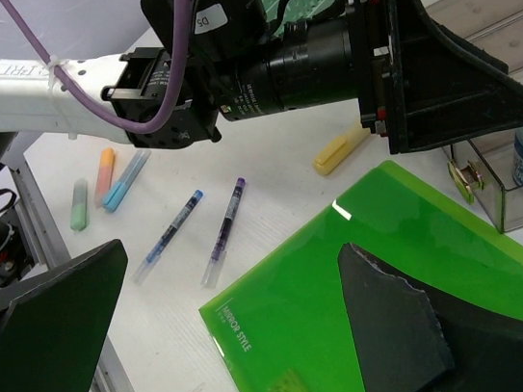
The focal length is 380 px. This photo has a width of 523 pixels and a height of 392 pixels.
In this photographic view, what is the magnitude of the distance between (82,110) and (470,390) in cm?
32.5

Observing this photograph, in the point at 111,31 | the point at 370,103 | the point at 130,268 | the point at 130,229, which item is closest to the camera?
the point at 370,103

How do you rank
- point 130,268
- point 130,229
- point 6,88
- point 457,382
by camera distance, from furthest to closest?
point 130,229
point 130,268
point 6,88
point 457,382

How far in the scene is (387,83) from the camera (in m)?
0.214

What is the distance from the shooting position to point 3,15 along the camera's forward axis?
776 mm

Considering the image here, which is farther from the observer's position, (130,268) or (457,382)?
(130,268)

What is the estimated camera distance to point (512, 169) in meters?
0.332

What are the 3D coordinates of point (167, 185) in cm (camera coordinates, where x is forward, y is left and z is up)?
(54.1, 13.7, 1.5)

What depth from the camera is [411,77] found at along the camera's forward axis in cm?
21.9

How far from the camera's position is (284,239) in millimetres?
396

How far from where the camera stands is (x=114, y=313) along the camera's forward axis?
445 millimetres

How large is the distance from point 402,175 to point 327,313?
6.11 inches

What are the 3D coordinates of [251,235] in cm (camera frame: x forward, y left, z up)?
(42.0, 1.2, -4.4)

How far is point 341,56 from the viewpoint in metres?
0.248

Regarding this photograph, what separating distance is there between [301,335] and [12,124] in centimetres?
32.4

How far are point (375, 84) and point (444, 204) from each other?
155 millimetres

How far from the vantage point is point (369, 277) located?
117 mm

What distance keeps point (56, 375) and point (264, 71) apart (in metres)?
0.224

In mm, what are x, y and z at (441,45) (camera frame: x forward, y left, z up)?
(208, -96, 81)

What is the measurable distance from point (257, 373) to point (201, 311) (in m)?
0.090

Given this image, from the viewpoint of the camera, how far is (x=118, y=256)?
0.466 ft

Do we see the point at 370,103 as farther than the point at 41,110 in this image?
No

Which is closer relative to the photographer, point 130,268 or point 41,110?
point 41,110
